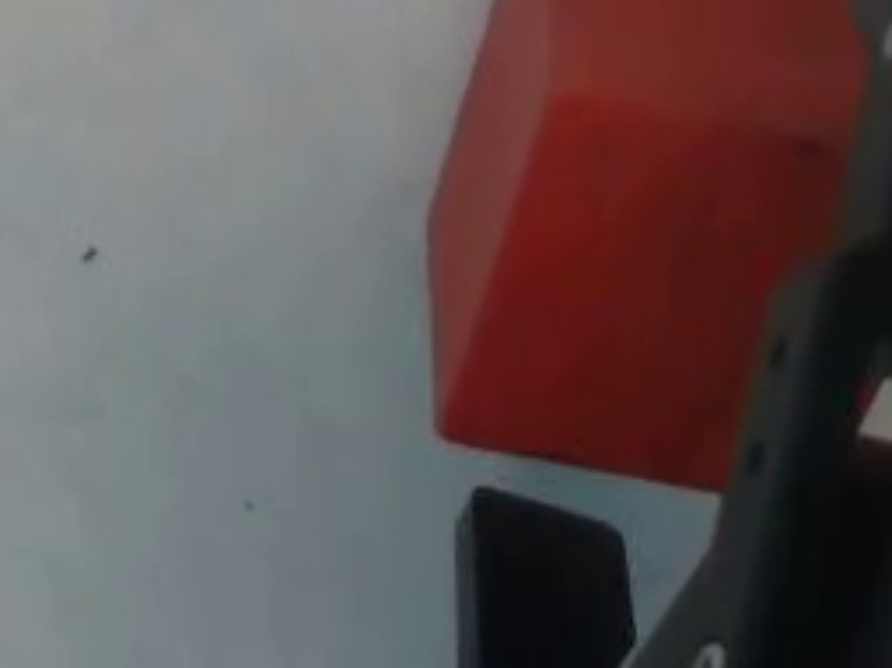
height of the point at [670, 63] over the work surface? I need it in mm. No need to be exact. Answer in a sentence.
Measured up from the work surface, the point at [670, 63] is at 41 mm.
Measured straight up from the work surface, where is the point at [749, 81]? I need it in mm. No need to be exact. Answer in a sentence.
Relative to the work surface, the height of the point at [749, 81] is 41 mm.
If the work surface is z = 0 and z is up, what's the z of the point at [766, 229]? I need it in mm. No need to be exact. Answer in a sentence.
Relative to the work surface, the height of the point at [766, 229] is 51 mm.
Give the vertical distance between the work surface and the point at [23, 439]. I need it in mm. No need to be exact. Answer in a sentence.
Relative to the work surface, the height of the point at [23, 439] is 0 mm.
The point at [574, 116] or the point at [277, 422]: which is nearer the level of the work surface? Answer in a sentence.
The one that's lower is the point at [277, 422].
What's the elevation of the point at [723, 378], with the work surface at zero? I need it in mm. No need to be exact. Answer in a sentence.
Relative to the work surface, the height of the point at [723, 378] is 51 mm.
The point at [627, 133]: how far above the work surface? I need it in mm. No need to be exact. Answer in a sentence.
Relative to the work surface, the height of the point at [627, 133] is 51 mm.
